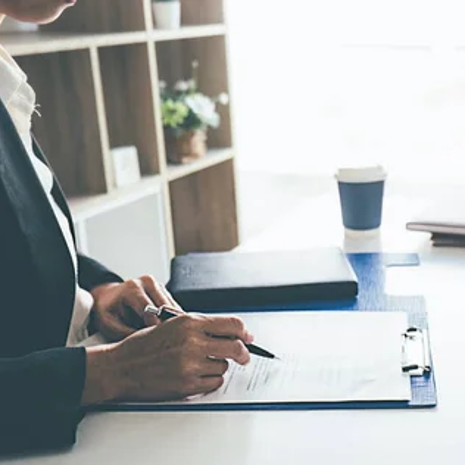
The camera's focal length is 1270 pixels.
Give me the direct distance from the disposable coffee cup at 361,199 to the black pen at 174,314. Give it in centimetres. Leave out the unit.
38.7

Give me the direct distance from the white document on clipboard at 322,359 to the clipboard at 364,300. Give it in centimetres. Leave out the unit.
15.5

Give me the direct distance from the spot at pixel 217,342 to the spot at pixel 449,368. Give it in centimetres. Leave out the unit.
21.2

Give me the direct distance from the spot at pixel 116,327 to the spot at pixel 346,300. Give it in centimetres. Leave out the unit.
23.3

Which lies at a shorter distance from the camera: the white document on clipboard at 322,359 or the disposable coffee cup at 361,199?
white document on clipboard

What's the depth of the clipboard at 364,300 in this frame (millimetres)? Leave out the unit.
1296

